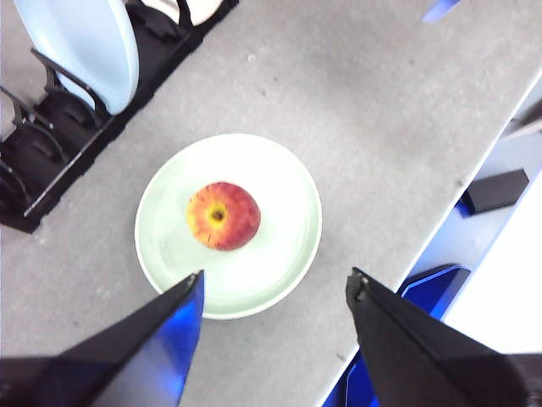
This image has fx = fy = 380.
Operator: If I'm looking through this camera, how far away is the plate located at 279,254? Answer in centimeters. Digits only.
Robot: 41.2
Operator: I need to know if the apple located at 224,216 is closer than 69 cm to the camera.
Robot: Yes
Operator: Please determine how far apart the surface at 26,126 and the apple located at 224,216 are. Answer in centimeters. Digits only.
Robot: 30.2
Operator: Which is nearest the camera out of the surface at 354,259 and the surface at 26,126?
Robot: surface at 354,259
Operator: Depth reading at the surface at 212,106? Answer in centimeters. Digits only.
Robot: 48.9
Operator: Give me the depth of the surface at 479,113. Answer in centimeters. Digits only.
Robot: 43.9
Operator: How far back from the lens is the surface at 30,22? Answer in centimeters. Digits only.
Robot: 46.5
